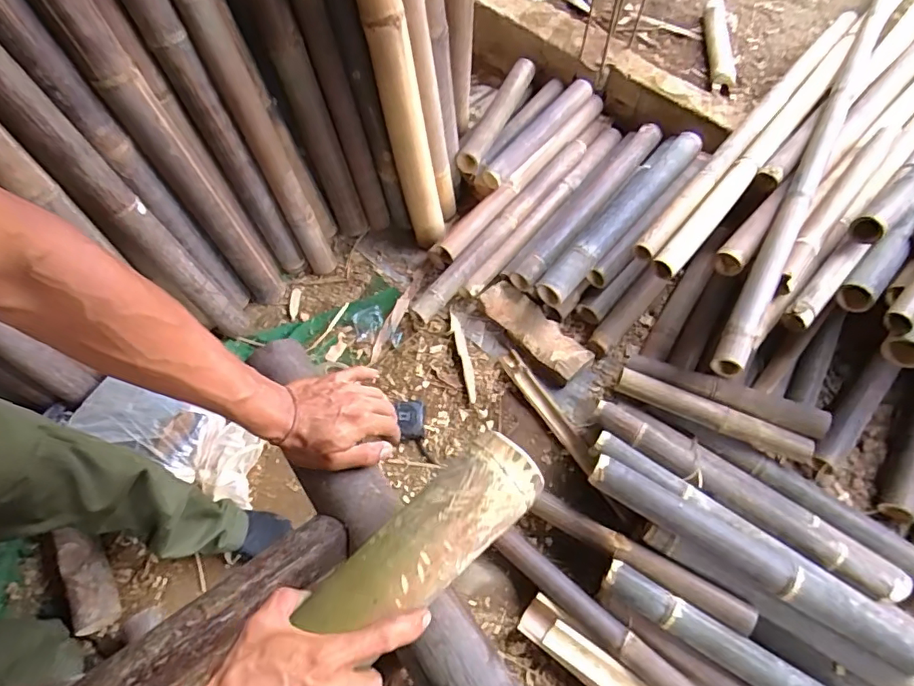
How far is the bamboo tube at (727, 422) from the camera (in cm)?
106.9
